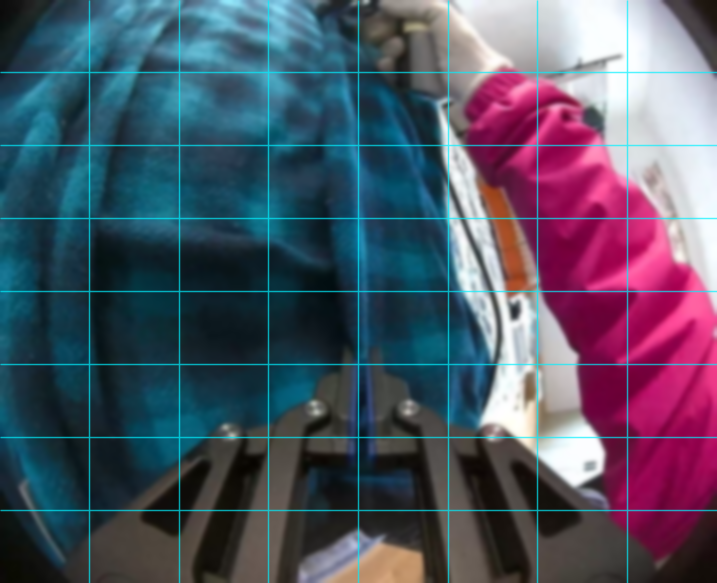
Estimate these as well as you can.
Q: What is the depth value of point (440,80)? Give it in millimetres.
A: ~185 mm
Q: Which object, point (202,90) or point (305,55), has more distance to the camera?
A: point (305,55)
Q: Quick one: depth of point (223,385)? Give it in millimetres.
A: ~95 mm
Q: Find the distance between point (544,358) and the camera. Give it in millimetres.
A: ~2759 mm
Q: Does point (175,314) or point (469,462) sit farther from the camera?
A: point (175,314)
